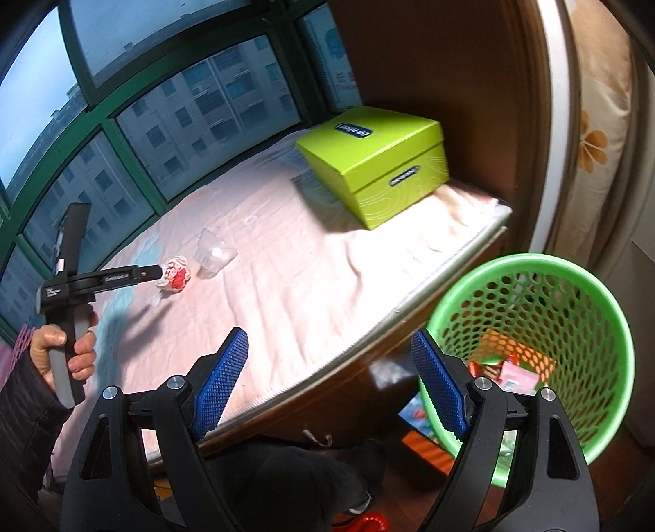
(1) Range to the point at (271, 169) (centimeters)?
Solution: ~57.6 centimeters
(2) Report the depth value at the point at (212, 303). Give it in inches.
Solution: ~12.2 inches
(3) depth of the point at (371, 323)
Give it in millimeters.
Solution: ~216 millimeters
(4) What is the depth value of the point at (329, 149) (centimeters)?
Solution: ~29.9 centimeters
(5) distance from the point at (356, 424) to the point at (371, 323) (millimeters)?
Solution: ~330 millimeters
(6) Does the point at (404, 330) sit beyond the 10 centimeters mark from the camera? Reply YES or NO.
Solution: YES
